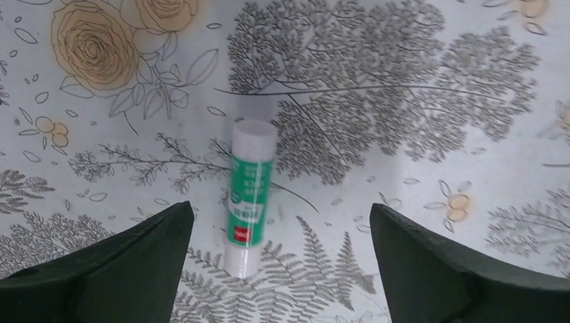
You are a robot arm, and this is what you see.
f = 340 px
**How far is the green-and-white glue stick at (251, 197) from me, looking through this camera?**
About 157 mm

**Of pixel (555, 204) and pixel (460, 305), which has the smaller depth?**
Pixel (460, 305)

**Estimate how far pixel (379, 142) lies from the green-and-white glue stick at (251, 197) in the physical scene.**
About 65 mm

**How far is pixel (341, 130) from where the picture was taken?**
About 160 mm

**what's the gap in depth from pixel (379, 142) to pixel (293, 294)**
About 49 mm

